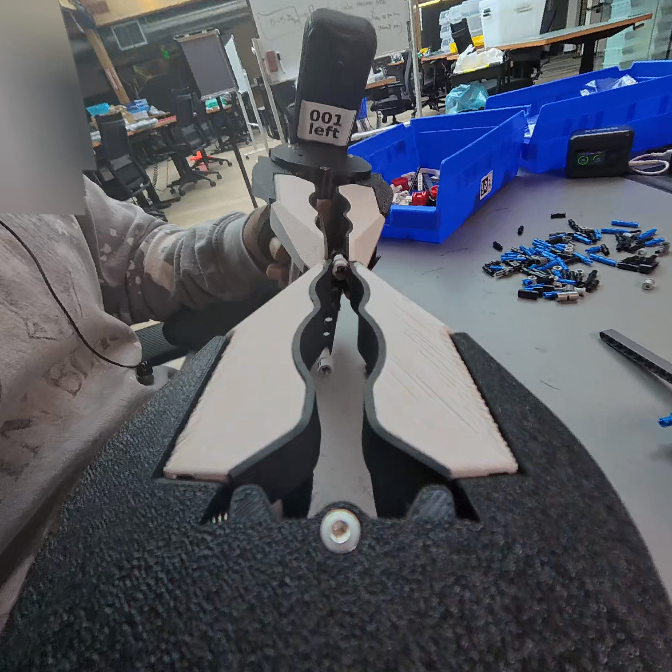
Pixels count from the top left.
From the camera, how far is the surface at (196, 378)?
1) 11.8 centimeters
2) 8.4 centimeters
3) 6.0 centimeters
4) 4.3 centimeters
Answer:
2) 8.4 centimeters
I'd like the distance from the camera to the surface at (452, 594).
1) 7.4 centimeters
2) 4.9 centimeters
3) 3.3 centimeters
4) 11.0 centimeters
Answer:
2) 4.9 centimeters
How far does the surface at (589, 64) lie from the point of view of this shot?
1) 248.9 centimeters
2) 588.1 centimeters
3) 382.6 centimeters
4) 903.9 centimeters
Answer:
1) 248.9 centimeters
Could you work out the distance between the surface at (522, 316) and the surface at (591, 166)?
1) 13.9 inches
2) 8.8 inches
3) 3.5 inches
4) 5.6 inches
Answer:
1) 13.9 inches
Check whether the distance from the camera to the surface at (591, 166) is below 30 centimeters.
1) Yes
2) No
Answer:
2) No
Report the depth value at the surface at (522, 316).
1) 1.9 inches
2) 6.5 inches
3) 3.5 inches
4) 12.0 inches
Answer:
4) 12.0 inches
